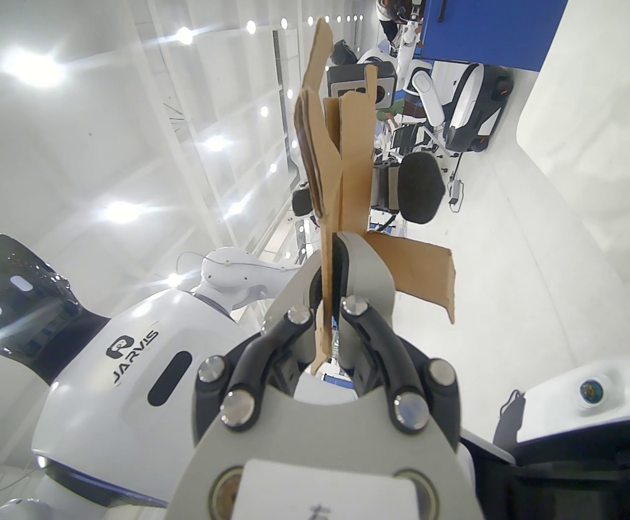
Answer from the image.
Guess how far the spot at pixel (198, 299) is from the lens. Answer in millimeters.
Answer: About 405 mm from the camera.
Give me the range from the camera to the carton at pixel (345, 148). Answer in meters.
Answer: 0.123 m.
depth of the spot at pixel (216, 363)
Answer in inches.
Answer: The camera is 2.9 in from the spot at pixel (216, 363).
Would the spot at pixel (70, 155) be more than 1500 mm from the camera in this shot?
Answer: yes
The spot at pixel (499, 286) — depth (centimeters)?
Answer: Around 159.8 cm.
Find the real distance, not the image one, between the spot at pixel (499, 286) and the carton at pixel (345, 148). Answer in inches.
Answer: They're about 75.4 in apart.
